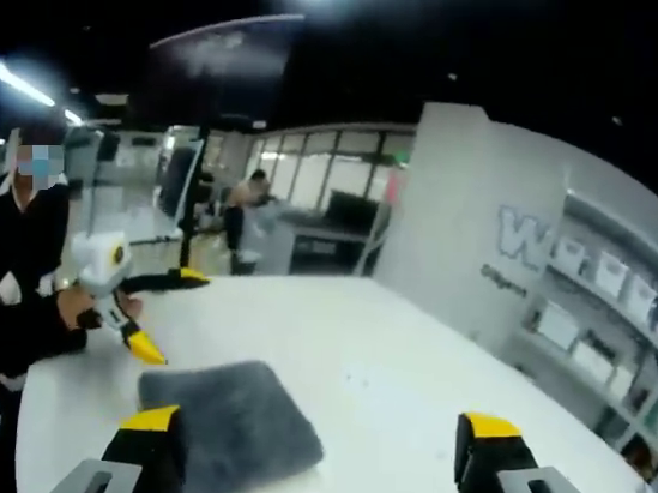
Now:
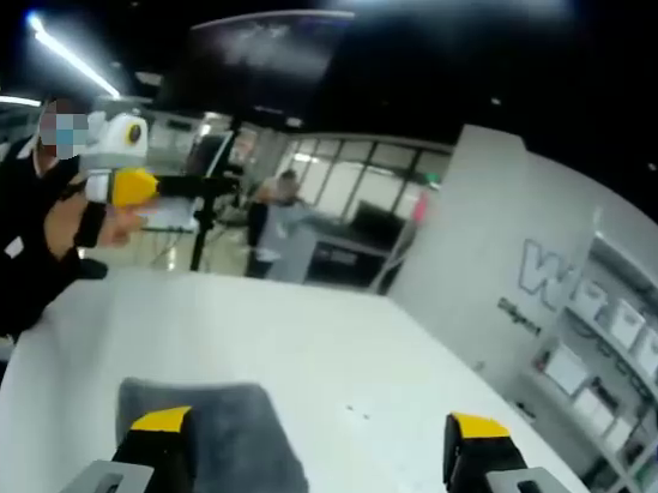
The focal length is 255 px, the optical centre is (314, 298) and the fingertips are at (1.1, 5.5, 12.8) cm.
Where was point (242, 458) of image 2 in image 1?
[259, 425]
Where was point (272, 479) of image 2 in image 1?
[288, 442]
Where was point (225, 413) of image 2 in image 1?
[237, 387]
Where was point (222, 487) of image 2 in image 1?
[244, 452]
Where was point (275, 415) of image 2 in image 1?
[282, 386]
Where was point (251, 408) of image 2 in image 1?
[259, 381]
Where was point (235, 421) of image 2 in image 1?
[247, 392]
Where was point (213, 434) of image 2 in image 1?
[229, 407]
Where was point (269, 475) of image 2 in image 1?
[285, 439]
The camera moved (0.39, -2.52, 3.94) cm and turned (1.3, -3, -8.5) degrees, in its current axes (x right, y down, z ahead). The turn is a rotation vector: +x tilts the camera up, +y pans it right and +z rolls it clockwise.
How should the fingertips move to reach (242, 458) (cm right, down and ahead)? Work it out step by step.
Match in image 1: (259, 425)
Lens distortion: too large to triangulate
Depth: about 20.9 cm
Right of the camera: about -7.2 cm
Down from the camera: about 15.9 cm
From the fingertips = (right, down, depth) - fingertips = (-7.2, 15.9, 20.9) - (1.1, 5.5, 12.8) = (-8.3, 10.4, 8.1) cm
If I closed now, would that point be between the fingertips? no
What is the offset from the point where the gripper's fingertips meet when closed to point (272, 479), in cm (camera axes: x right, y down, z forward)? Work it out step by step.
Match in image 1: (288, 442)
Lens distortion: too large to triangulate
Depth: about 20.5 cm
Right of the camera: about -4.2 cm
Down from the camera: about 18.1 cm
From the fingertips = (right, down, depth) - fingertips = (-4.2, 18.1, 20.5) - (1.1, 5.5, 12.8) = (-5.3, 12.6, 7.7) cm
If I closed now, would that point be between the fingertips? no
